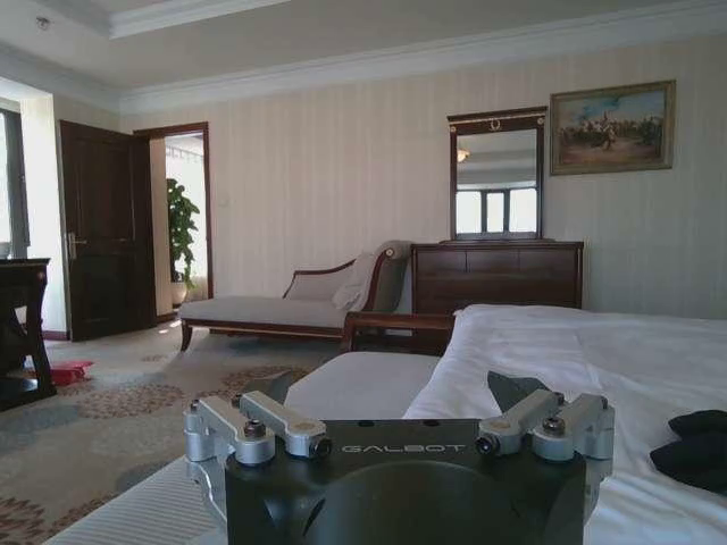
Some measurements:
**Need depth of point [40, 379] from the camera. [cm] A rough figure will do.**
Somewhere near 253 cm.

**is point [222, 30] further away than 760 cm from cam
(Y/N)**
N

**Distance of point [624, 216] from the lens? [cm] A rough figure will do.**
Approximately 325 cm.

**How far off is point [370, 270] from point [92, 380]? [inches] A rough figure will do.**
Close to 77 in.

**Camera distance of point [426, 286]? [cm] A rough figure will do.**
Depth: 327 cm.

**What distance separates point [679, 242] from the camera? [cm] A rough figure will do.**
It's 315 cm away.

